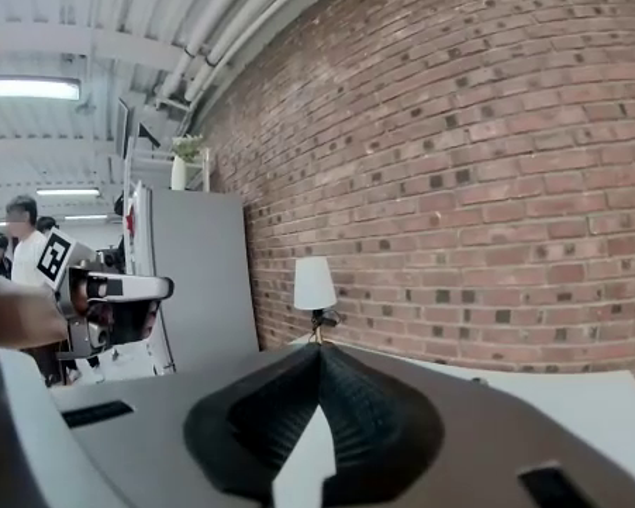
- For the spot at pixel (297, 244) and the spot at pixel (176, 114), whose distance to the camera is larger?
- the spot at pixel (176, 114)
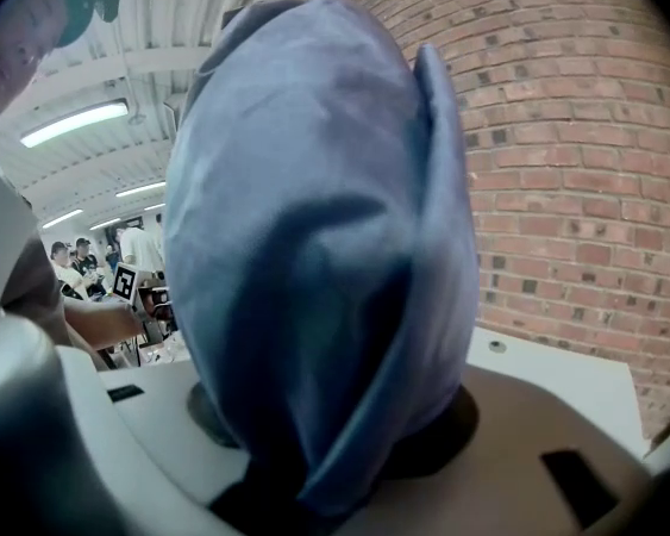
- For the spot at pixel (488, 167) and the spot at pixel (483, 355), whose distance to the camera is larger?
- the spot at pixel (483, 355)
